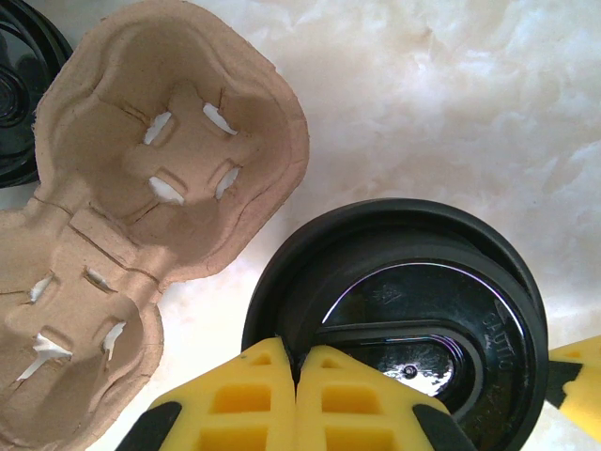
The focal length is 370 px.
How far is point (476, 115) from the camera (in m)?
0.21
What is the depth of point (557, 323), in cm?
22.5
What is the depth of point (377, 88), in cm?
20.4
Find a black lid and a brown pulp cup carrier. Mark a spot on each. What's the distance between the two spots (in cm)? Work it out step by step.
Black lid: at (406, 284), depth ≈ 9.4 cm
Brown pulp cup carrier: at (130, 215), depth ≈ 18.1 cm
Gap across the image ≈ 11.1 cm
Depth gap = 18.1 - 9.4 = 8.7 cm
Distance = √(gap across the image² + depth gap²) = √(11.1² + 8.7²) = 14.1 cm
